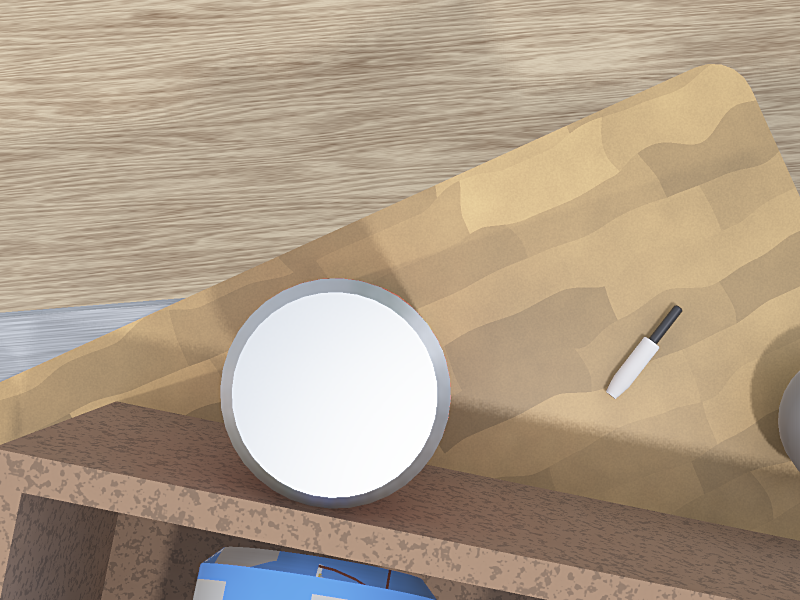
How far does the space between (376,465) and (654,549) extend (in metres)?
0.11

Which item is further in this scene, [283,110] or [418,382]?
[283,110]

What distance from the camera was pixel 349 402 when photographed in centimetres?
27.2

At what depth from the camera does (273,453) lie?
0.893 ft

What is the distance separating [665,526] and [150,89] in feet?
2.82

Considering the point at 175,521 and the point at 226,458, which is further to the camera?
the point at 226,458

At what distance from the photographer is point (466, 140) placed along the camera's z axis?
3.504 feet

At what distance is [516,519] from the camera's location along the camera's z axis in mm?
323

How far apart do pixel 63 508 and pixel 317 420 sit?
4.08 inches

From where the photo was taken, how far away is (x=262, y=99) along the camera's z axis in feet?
3.50

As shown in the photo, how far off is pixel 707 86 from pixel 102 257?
81.5cm

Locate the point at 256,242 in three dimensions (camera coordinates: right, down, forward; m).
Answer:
(-0.159, -0.064, 1.069)

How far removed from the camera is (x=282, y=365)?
0.27 metres

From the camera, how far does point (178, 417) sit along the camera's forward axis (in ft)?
1.27

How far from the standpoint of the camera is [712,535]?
0.37m

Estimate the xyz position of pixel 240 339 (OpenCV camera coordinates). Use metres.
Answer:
(-0.045, 0.011, 0.274)

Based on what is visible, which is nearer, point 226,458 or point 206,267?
point 226,458

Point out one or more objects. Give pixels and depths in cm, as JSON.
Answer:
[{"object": "plug", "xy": [641, 356], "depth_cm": 38.7}]
